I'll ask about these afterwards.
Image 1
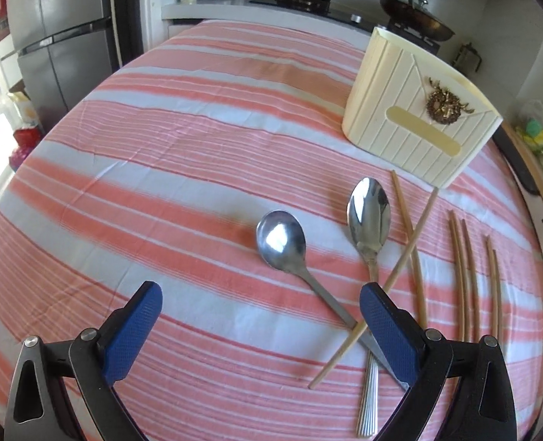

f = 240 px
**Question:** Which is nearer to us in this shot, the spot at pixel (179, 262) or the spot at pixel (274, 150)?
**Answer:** spot at pixel (179, 262)

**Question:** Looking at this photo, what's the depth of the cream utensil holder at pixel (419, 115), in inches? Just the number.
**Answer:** 7.2

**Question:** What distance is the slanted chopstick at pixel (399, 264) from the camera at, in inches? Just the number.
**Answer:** 6.9

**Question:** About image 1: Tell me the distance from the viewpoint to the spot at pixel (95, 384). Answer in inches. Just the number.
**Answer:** 1.5

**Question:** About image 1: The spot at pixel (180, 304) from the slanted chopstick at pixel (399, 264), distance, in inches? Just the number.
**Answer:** 6.6

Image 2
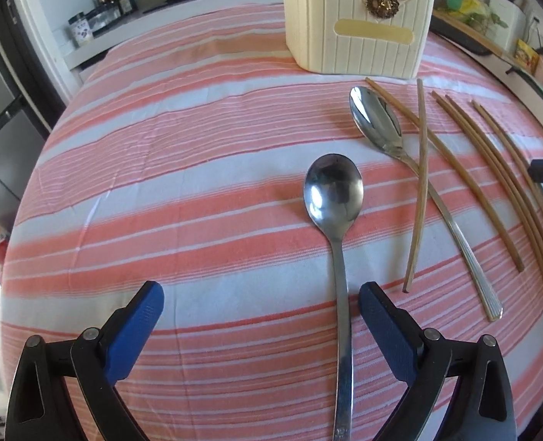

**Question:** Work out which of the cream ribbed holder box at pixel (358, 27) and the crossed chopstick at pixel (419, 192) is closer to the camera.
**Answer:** crossed chopstick

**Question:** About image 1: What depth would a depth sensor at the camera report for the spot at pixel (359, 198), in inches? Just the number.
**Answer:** 7.0

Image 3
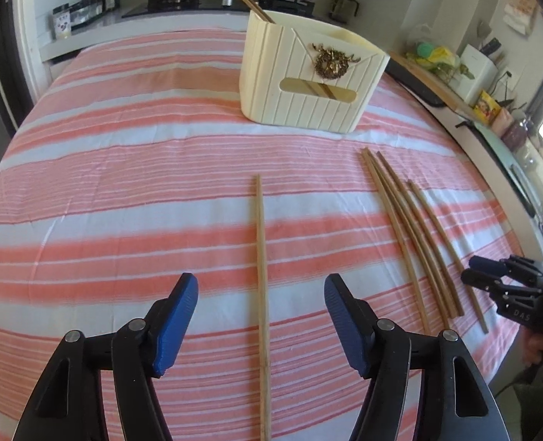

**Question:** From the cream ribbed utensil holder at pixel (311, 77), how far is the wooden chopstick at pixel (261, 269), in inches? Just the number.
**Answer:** 8.0

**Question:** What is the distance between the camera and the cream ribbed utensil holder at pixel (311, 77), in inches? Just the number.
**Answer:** 8.6

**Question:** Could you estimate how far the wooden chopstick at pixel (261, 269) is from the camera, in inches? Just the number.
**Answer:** 6.8

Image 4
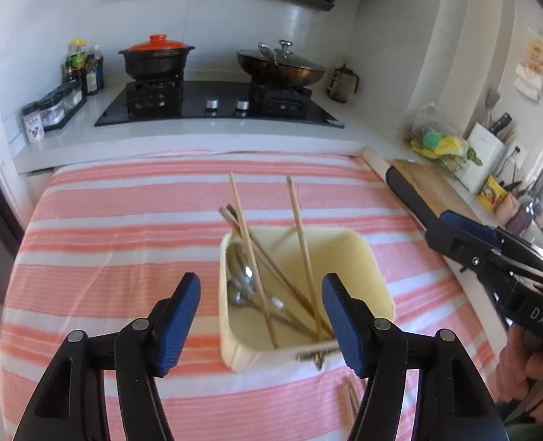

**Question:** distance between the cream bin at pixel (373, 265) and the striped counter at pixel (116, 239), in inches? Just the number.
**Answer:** 14.5

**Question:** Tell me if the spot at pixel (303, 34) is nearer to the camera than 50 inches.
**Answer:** yes

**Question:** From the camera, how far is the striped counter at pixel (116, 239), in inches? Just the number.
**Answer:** 12.6

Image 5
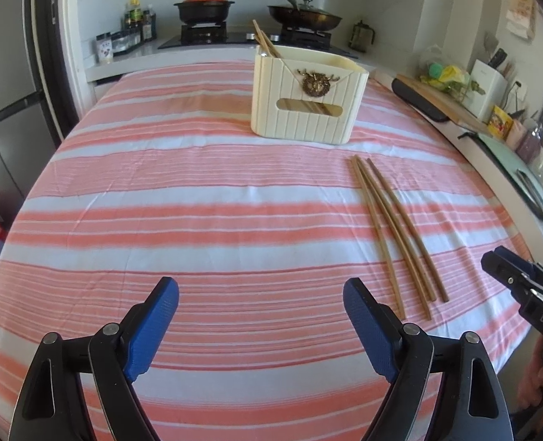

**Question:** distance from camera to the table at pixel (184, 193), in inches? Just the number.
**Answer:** 9.8

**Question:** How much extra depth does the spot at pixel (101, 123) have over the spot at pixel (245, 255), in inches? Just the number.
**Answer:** 5.0

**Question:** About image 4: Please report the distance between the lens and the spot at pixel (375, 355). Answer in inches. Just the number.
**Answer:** 2.7

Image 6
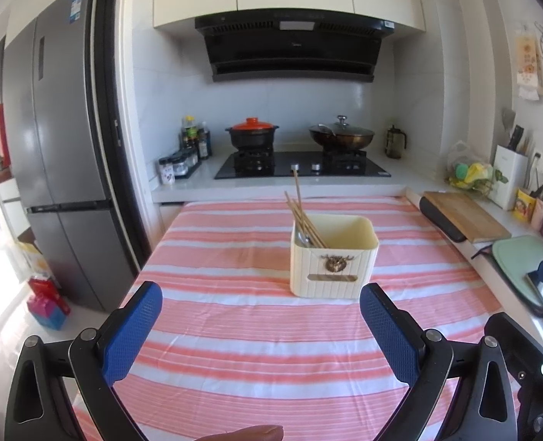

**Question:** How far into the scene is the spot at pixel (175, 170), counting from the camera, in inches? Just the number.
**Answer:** 36.9

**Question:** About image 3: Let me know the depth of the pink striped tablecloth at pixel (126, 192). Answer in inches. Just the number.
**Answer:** 7.0

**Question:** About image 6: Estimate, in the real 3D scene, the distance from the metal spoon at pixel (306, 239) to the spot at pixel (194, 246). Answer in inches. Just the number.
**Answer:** 12.3

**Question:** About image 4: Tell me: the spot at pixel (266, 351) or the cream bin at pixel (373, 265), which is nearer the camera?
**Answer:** spot at pixel (266, 351)

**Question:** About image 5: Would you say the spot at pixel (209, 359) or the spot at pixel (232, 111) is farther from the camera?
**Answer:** spot at pixel (232, 111)

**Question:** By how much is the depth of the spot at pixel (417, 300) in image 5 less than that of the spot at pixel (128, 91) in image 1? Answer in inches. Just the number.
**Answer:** 1.7

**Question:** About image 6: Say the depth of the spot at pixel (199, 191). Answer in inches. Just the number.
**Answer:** 33.7

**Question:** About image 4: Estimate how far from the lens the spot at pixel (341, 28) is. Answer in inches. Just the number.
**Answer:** 33.0

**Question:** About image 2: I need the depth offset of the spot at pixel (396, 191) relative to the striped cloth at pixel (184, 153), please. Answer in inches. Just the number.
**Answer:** -0.9

